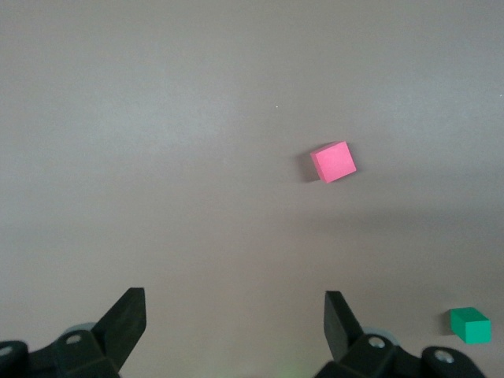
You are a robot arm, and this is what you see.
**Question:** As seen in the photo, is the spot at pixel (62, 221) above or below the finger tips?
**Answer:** Above

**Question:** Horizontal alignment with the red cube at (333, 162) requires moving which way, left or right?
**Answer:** Right

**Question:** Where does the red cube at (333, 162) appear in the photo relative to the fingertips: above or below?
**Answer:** Above

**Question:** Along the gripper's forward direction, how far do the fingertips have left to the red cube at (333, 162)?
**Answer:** Approximately 0.402 metres

